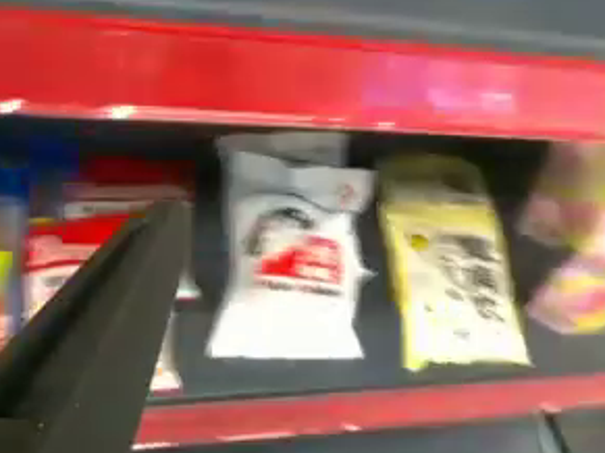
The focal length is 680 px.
### Which one is deeper in the image, point [433, 385] or point [516, 242]?
Point [516, 242].

### Give the depth of point [317, 119] relative to the camera. In cm, please. Roughly is fine.
31 cm.

### depth from camera for point [235, 13]
In cm, please. Roughly is fine.
29 cm.

### Estimate how far from the lens point [146, 80] is. In cm, please. Roughly is fine.
29 cm.

### Point [186, 1] is how far from the camera, in cm? Roughly is fine.
29 cm.

